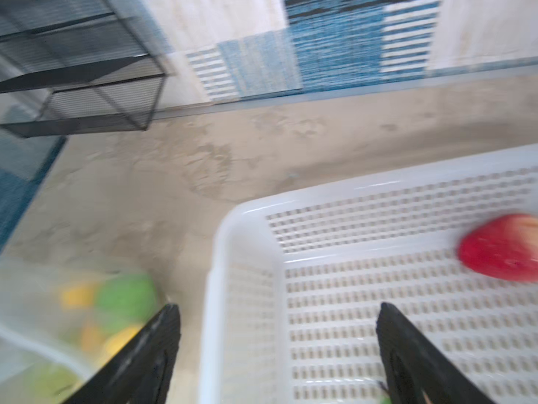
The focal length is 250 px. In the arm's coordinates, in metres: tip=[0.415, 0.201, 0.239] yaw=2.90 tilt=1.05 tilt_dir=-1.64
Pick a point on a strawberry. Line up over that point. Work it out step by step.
Strawberry: pixel (512, 250)
Spot straight below the gripper: (333, 337)
Error right in the image ~ 0.173 m
Error up in the image ~ 0.059 m
Image right, in the arm's axes = (cos(yaw), sin(yaw)) = (cos(2.90), sin(2.90)) = (-0.971, 0.239)
Image up, in the arm's axes = (-sin(yaw), cos(yaw)) = (-0.239, -0.971)
Move = error right * image right + error up * image up = 0.173 * (-0.971, 0.239) + 0.059 * (-0.239, -0.971) = (-0.182, -0.016) m
Target = tip + move = (0.415, 0.201) + (-0.182, -0.016) = (0.233, 0.185) m
Length of the move = sqrt((-0.182)**2 + (-0.016)**2) = 0.183 m
Lined up before moving (within 0.02 m)? 0.183 >= 0.02, so no
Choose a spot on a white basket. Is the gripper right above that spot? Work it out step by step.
White basket: pixel (330, 249)
Spot straight below the gripper: (333, 337)
Error right in the image ~ 0.010 m
Error up in the image ~ 0.086 m
Image right, in the arm's axes = (cos(yaw), sin(yaw)) = (cos(2.90), sin(2.90)) = (-0.971, 0.239)
Image up, in the arm's axes = (-sin(yaw), cos(yaw)) = (-0.239, -0.971)
Move = error right * image right + error up * image up = 0.010 * (-0.971, 0.239) + 0.086 * (-0.239, -0.971) = (-0.030, -0.081) m
Target = tip + move = (0.415, 0.201) + (-0.030, -0.081) = (0.385, 0.120) m
Length of the move = sqrt((-0.030)**2 + (-0.081)**2) = 0.086 m
Lined up (within 0.02 m)? 0.086 >= 0.02, so no
